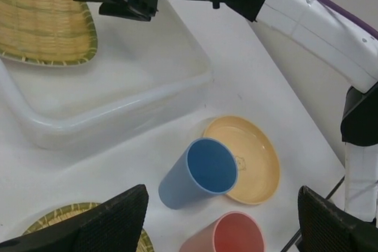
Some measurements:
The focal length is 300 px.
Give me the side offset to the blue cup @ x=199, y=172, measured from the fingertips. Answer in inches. left: 2.0 inches
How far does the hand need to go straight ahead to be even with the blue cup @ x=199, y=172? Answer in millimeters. 205 millimeters
